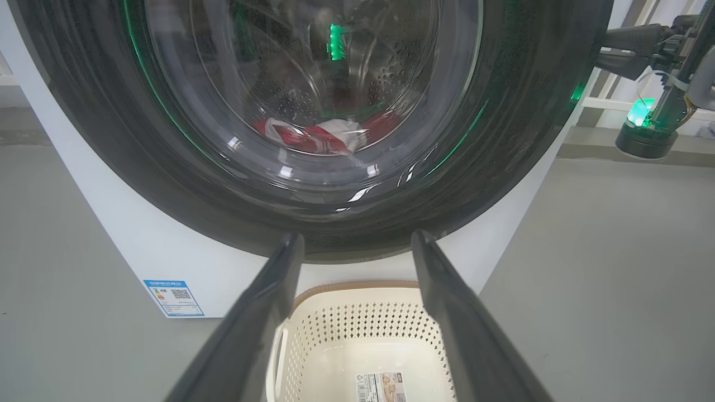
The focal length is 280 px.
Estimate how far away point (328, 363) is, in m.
0.48
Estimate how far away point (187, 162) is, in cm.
29.7
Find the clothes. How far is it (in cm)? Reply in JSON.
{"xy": [313, 137], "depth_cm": 38.9}
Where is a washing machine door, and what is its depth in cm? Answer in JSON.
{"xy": [503, 140], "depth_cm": 28.5}
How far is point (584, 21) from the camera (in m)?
0.21
